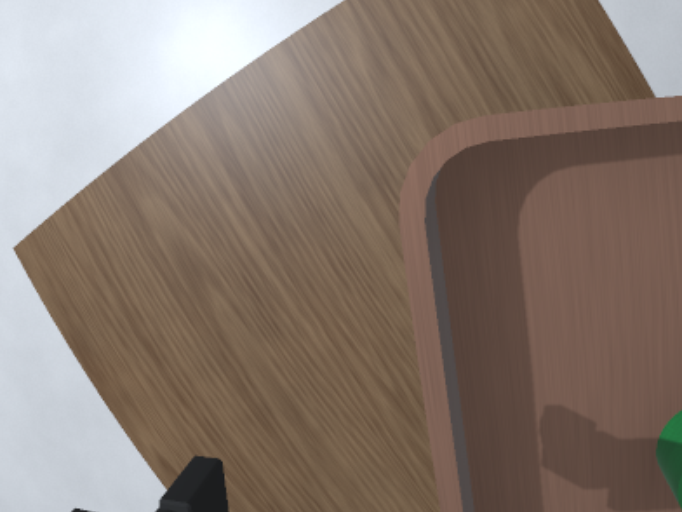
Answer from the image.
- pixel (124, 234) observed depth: 25.1cm
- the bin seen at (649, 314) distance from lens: 21.4cm
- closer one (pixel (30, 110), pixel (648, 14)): Pixel (648, 14)
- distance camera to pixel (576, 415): 22.6cm
